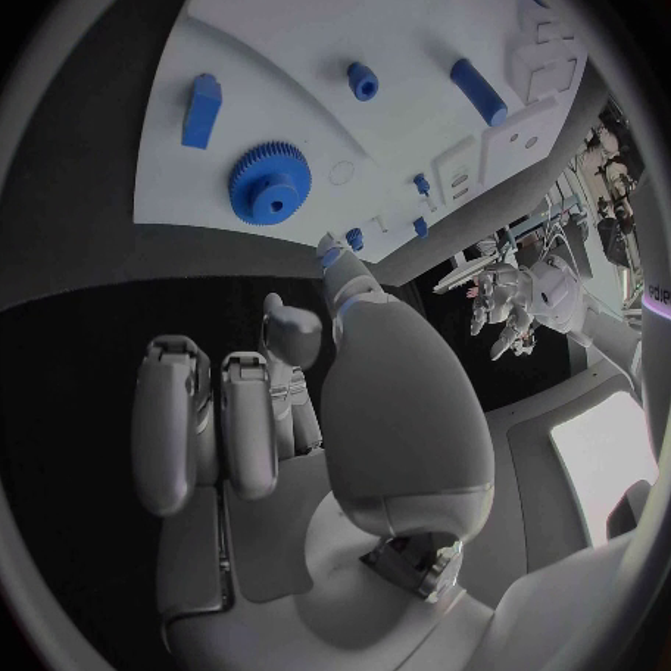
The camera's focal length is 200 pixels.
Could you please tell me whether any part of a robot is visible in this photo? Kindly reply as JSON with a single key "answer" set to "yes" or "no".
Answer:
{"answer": "yes"}
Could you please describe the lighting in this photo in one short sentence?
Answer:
The lighting is uneven, with dark areas around the edges and a very bright white patch at the lower right.
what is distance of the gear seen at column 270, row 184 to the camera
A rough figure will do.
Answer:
105 millimetres
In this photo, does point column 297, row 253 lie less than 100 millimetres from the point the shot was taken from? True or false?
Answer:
false
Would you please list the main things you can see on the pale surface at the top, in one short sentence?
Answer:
There is a large blue gear, a blue rectangular block, a blue cylindrical rod, a short blue piece with a hole in its end, and a few smaller blue parts.
